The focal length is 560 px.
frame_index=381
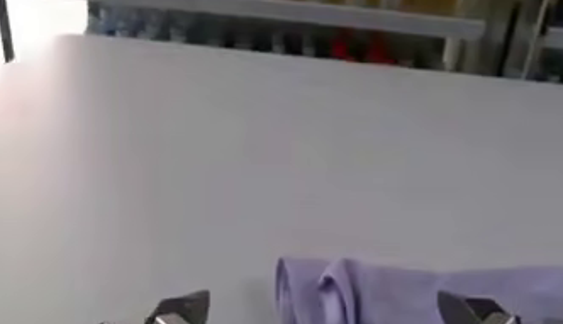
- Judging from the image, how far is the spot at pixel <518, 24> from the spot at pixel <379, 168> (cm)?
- About 71.8 cm
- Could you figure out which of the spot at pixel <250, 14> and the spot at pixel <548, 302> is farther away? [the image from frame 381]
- The spot at pixel <250, 14>
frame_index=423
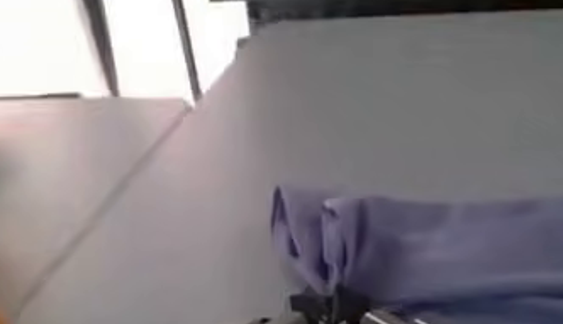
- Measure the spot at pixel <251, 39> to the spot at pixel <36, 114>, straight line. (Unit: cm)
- About 21.2 cm
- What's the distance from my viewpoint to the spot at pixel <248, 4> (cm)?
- About 141.8 cm
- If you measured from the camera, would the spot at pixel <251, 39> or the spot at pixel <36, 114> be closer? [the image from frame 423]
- The spot at pixel <36, 114>
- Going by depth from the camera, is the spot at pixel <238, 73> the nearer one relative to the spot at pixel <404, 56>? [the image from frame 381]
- Yes
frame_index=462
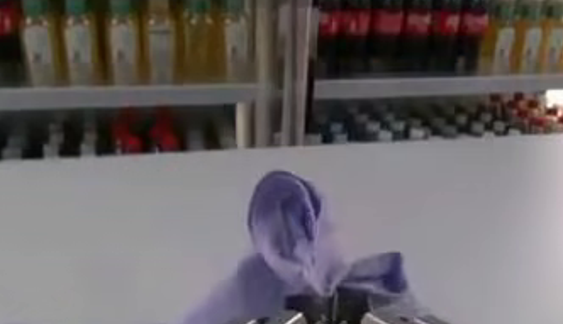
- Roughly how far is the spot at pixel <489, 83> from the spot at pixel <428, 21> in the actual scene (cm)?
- About 21.7 cm
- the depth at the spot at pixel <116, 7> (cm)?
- About 102.9 cm
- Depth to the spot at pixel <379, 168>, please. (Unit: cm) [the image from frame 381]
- About 42.5 cm
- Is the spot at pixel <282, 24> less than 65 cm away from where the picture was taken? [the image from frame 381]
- No
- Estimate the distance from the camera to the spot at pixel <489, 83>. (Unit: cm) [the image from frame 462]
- About 127.5 cm
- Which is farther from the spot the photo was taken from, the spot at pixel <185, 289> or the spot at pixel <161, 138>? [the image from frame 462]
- The spot at pixel <161, 138>
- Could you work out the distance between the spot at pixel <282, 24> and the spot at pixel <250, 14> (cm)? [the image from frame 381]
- About 23.6 cm
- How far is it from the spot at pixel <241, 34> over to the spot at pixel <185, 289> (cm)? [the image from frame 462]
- About 79.3 cm
